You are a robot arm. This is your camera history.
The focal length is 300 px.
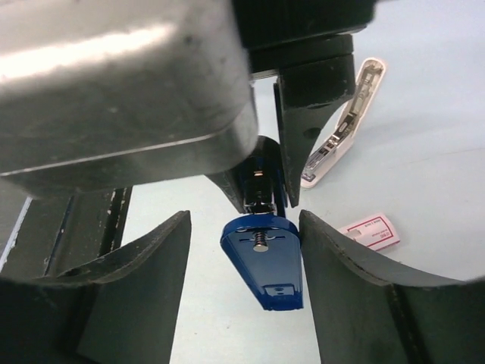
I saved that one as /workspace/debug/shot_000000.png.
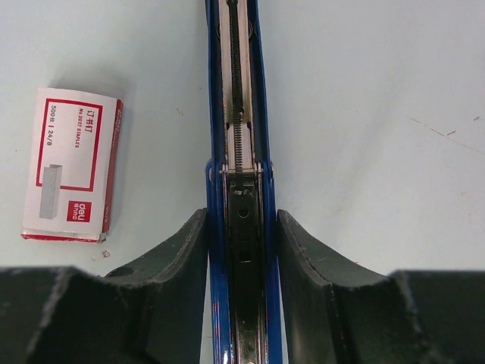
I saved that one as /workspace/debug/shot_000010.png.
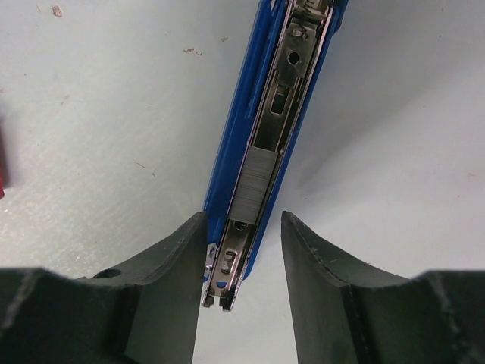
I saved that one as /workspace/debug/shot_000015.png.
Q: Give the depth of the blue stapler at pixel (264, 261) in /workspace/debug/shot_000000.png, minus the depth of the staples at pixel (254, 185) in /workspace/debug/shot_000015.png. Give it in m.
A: 0.036 m
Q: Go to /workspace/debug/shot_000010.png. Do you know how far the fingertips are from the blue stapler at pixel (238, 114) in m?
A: 0.051 m
